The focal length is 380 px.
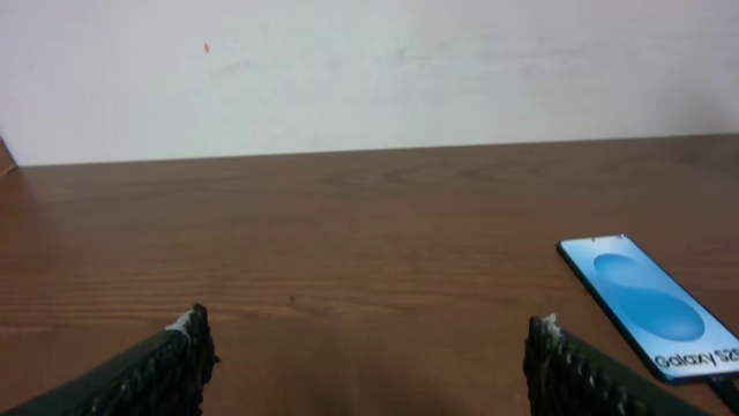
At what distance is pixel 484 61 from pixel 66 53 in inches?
23.59

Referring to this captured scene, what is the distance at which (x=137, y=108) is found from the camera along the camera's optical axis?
566mm

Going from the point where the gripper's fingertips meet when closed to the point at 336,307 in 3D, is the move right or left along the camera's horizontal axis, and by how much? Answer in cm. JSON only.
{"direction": "left", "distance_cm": 3.0}

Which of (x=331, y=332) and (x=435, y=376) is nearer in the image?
(x=435, y=376)

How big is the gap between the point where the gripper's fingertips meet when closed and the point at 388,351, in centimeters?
20.5

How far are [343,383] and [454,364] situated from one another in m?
0.082

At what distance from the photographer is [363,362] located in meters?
0.278

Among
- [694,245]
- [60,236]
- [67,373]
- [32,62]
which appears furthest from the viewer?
[32,62]

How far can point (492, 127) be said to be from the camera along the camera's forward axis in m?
0.606

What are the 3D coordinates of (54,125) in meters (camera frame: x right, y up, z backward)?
(-0.491, 0.128, -0.574)

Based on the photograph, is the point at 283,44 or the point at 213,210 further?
the point at 283,44

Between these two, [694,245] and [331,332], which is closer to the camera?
[331,332]

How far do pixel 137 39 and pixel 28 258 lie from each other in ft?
1.038

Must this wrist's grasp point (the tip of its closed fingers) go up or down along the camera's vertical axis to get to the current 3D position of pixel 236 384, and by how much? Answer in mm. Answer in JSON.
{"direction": "down", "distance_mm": 91}

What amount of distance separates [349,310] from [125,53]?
497mm

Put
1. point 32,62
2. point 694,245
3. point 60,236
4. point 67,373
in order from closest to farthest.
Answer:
1. point 67,373
2. point 694,245
3. point 60,236
4. point 32,62

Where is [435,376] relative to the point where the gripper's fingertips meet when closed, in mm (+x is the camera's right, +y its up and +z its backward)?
(46, -86, -172)

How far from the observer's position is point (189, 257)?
1.284 feet

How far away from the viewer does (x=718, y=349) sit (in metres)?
0.267

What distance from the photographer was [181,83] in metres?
0.552

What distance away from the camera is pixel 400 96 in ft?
1.879

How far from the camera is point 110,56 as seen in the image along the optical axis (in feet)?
1.736

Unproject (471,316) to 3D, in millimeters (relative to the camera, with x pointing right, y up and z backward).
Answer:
(83, -90, -313)

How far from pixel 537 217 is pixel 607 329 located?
6.35 inches

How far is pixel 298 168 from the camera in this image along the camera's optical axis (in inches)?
22.25

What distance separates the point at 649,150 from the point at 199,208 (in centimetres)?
67.0

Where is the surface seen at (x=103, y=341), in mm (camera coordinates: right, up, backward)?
(-218, -108, -301)
